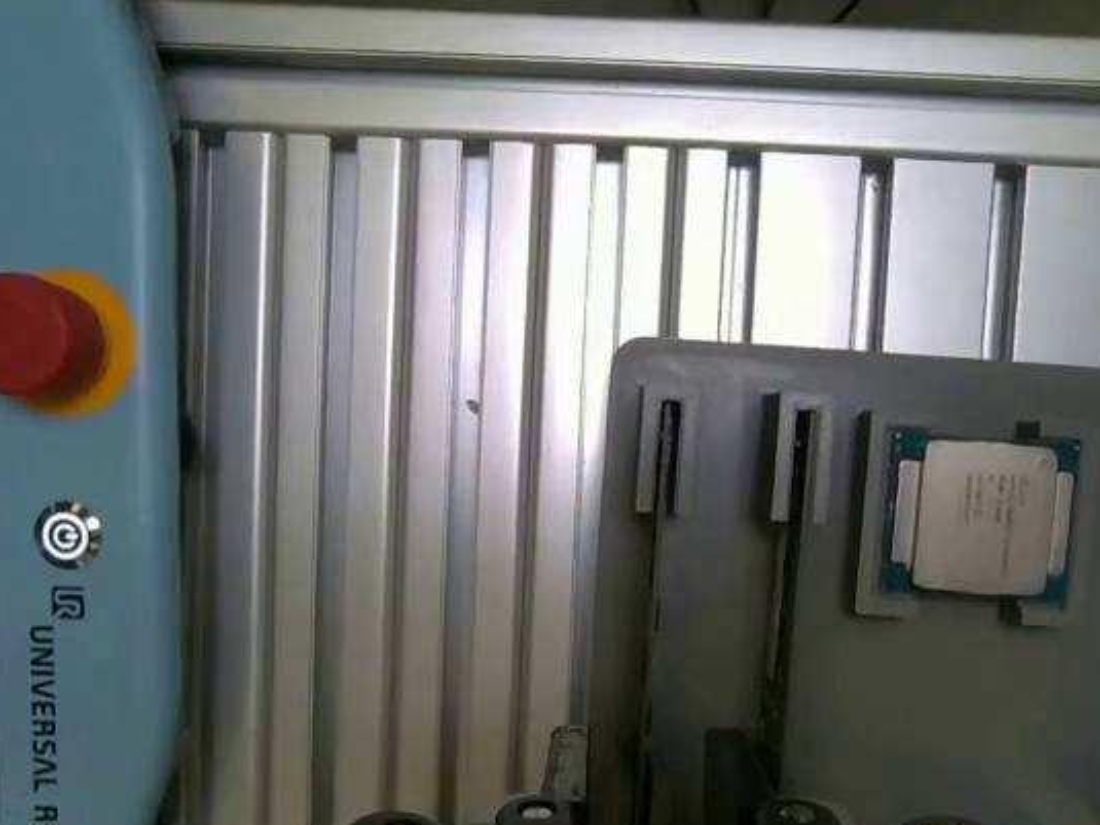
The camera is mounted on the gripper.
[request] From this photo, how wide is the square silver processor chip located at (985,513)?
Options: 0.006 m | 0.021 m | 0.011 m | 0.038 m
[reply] 0.038 m
